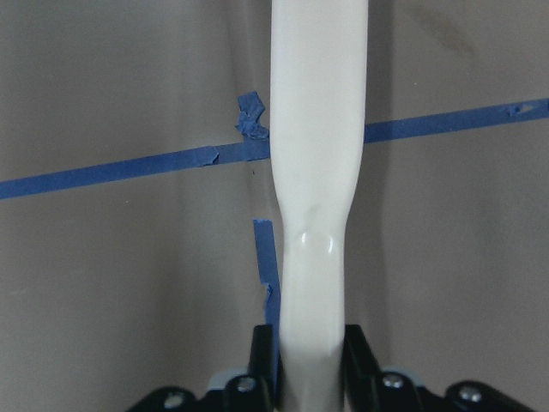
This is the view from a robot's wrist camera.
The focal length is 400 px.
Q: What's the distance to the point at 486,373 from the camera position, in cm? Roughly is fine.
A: The camera is 19 centimeters from the point at 486,373.
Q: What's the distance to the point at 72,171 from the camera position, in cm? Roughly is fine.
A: The camera is 22 centimeters from the point at 72,171.
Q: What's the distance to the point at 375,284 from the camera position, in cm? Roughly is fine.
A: The camera is 20 centimeters from the point at 375,284.
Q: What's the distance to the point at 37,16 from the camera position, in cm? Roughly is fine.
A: The camera is 23 centimeters from the point at 37,16.
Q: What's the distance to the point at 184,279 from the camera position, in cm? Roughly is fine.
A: The camera is 21 centimeters from the point at 184,279.
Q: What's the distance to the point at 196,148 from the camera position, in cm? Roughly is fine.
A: The camera is 21 centimeters from the point at 196,148.
